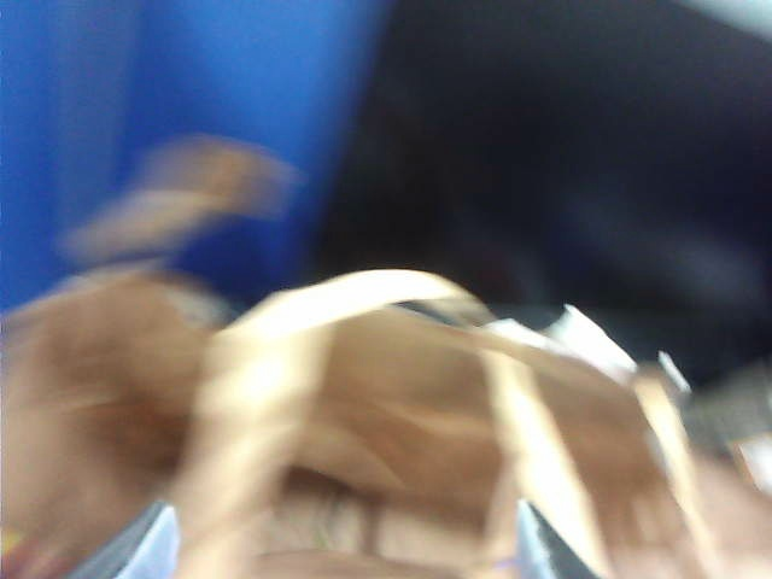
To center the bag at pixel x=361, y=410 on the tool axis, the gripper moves 1.3 centimeters left and 13.7 centimeters down.
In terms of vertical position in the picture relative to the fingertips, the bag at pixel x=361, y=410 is further up.
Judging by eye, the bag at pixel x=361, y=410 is 31.9 centimeters from the camera.
